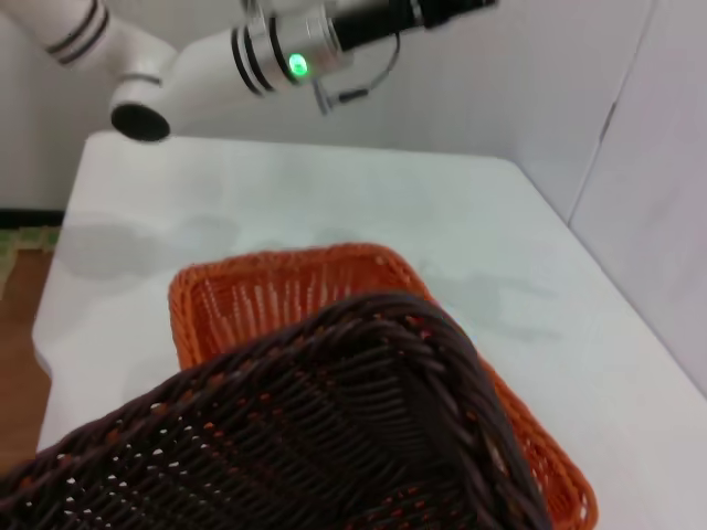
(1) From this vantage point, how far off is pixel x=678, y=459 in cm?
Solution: 54.8
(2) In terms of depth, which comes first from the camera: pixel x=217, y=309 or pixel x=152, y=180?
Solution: pixel x=217, y=309
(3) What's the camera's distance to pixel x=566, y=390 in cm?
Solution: 59.5
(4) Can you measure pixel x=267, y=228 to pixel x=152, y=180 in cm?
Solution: 15.5
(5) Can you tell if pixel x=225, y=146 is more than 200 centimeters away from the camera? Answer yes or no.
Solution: No.
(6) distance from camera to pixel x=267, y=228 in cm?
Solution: 73.1
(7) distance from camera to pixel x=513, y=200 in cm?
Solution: 87.9
